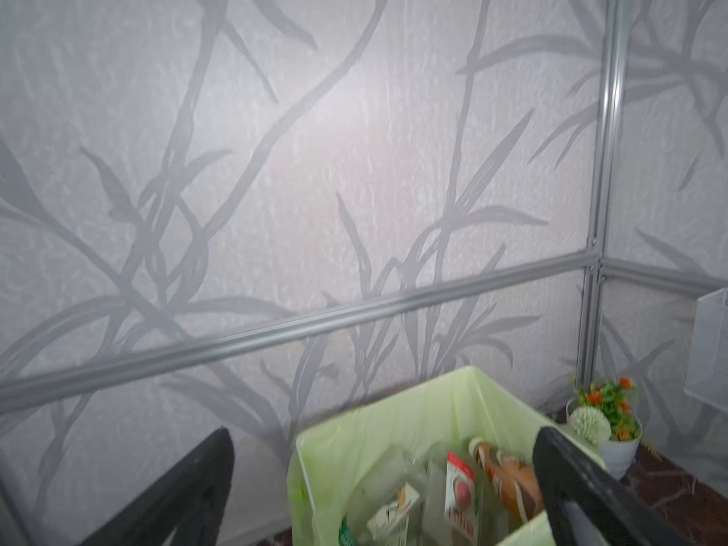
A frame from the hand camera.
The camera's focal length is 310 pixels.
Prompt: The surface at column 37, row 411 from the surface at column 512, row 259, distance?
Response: 88.5 centimetres

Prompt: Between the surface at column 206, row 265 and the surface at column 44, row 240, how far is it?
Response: 19.5 centimetres

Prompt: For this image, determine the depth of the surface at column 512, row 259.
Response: 69.8 centimetres

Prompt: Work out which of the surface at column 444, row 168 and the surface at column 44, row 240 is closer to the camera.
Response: the surface at column 44, row 240

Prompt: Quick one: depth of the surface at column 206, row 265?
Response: 51.6 centimetres

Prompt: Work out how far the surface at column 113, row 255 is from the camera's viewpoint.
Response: 47.5 centimetres

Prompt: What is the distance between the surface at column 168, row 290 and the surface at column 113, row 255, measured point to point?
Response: 8.3 centimetres

